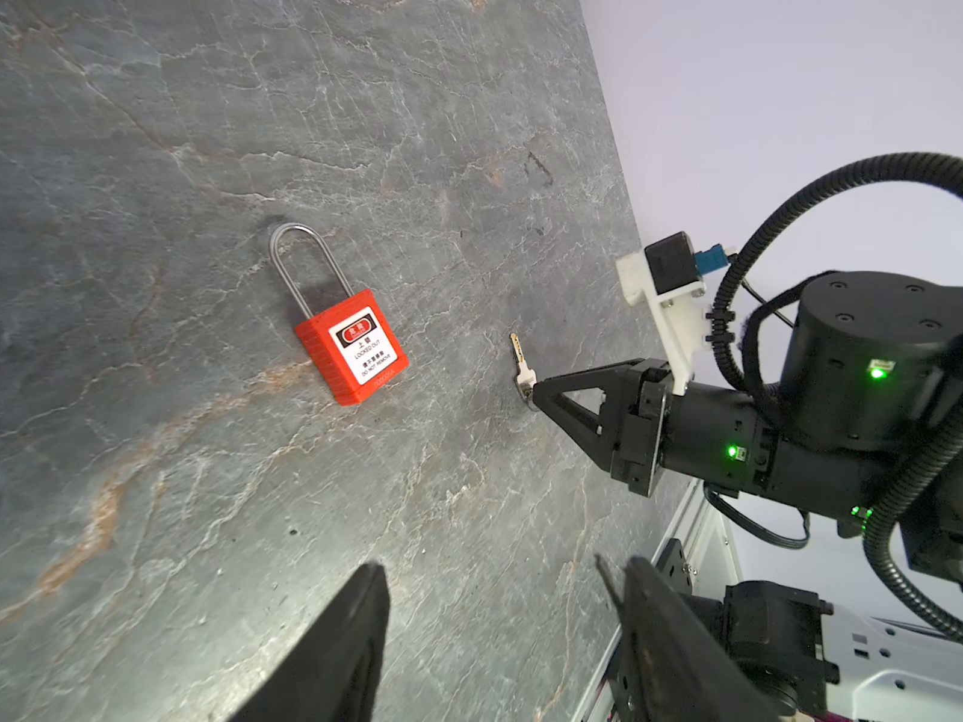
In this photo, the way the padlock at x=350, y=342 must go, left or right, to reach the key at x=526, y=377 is right.
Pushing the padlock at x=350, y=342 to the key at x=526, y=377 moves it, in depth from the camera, farther
